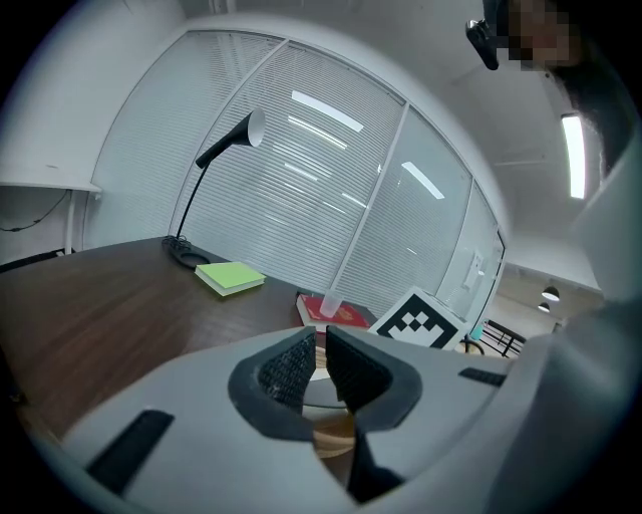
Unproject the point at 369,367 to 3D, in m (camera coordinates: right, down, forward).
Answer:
(0.024, 0.056, 0.062)

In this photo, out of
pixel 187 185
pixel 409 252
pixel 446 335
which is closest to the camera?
pixel 446 335

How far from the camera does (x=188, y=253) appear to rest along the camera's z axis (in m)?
0.497

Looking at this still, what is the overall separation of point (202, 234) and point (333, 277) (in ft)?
2.647

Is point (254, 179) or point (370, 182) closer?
point (254, 179)

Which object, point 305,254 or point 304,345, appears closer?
point 304,345

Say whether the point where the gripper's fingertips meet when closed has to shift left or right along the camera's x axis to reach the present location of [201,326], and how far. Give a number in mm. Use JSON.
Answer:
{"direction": "left", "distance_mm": 265}

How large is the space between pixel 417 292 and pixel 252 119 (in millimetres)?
650

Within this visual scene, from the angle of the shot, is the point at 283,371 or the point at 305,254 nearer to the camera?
the point at 283,371

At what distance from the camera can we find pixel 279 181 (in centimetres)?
76.2

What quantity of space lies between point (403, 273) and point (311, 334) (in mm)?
1190

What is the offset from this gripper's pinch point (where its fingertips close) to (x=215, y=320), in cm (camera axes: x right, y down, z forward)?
(-25.5, 10.3, 18.9)

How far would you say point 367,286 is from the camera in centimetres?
102.2

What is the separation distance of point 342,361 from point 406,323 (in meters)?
0.068

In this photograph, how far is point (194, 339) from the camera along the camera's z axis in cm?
21.9

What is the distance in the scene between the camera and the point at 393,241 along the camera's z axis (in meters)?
1.008

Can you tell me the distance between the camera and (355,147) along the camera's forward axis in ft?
2.696

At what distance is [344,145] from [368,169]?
0.699 ft

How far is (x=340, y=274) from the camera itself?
0.943m

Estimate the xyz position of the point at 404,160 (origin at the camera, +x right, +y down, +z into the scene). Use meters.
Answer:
(0.616, -0.689, 0.916)

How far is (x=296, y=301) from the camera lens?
603 millimetres

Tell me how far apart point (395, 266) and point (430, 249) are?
0.406 meters

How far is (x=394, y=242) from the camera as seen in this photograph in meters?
1.011

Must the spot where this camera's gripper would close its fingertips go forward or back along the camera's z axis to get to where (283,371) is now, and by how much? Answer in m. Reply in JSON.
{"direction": "back", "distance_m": 0.042}

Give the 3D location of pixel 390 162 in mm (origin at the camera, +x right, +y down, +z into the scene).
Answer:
(485, -637, 894)

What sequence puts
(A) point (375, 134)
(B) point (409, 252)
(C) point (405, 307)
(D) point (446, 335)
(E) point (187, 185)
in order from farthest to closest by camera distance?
(B) point (409, 252), (A) point (375, 134), (E) point (187, 185), (C) point (405, 307), (D) point (446, 335)

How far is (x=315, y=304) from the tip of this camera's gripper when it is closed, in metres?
0.440
